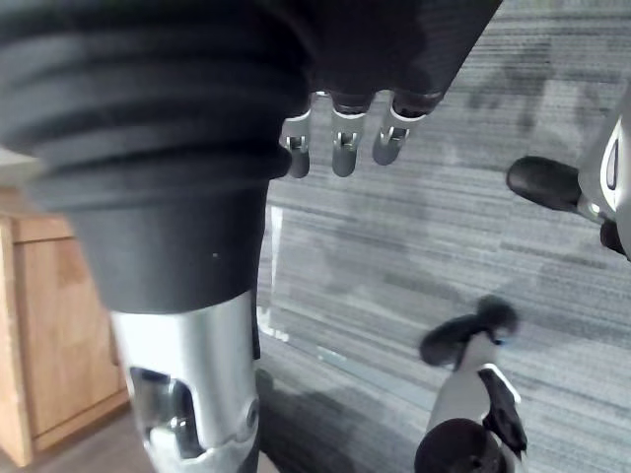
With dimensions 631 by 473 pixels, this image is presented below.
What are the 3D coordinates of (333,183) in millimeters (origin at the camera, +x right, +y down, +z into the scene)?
(57, -138, 642)

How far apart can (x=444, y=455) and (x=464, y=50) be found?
1.026 feet

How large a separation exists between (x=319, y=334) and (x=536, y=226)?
49.2 cm

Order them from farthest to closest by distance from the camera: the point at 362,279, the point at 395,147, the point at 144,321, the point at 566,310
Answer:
the point at 362,279 > the point at 566,310 > the point at 395,147 > the point at 144,321

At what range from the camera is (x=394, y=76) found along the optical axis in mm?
78

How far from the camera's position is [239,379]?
0.208 ft

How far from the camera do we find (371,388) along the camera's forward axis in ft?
2.257

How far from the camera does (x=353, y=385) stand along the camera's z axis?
71.0 cm

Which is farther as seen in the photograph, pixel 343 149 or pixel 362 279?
pixel 362 279

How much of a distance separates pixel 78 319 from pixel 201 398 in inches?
23.24

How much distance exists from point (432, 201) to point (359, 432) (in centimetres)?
57.1

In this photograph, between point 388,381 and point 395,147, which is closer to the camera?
point 395,147

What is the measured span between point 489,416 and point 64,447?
74.2 cm

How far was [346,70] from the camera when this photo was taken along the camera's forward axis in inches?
2.80

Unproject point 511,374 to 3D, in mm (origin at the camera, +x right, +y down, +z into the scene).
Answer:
(375, 235, 547)

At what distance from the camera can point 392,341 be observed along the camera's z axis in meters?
0.643

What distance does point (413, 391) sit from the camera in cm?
63.9

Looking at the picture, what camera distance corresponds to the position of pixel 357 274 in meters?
0.656

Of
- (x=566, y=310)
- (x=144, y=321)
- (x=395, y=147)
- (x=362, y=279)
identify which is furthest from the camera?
(x=362, y=279)

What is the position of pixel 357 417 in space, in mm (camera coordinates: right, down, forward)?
(121, 412, 720)

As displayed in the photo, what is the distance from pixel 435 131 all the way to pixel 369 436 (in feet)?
2.258

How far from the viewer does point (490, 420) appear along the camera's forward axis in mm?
299

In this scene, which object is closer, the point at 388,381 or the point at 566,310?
the point at 566,310
